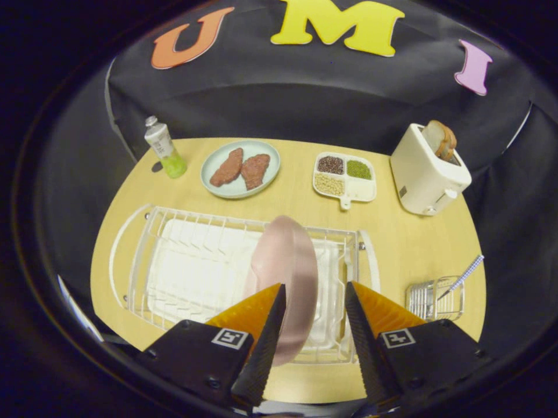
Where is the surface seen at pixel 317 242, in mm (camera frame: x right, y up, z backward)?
(76, -78, -363)

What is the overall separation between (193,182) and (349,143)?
534mm

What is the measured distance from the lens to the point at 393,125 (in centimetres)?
48.6

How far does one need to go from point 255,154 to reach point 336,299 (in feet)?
1.586

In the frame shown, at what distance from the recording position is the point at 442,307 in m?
0.239

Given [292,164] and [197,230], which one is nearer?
[197,230]

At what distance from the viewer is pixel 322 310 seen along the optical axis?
283mm

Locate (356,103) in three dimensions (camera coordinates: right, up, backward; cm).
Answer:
(21.4, 38.0, -45.1)

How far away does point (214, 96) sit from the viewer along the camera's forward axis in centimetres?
48.1

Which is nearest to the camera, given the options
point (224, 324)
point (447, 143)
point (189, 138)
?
point (224, 324)

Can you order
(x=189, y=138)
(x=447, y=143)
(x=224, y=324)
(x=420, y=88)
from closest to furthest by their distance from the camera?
(x=224, y=324) < (x=447, y=143) < (x=420, y=88) < (x=189, y=138)

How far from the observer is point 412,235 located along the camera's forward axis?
371mm

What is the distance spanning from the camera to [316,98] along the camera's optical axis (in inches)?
18.36

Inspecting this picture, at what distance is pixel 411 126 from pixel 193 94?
26.99 inches

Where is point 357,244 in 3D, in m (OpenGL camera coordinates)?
(0.126, -0.066, -0.281)

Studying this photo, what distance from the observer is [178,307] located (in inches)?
11.00

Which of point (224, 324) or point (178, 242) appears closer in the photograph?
point (224, 324)

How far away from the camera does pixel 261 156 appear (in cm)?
51.8

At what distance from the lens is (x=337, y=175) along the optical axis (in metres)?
0.472

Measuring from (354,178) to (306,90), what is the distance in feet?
1.114

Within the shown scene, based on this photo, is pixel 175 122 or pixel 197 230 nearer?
pixel 197 230

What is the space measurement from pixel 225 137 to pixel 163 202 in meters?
0.346

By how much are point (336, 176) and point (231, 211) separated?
0.284 m
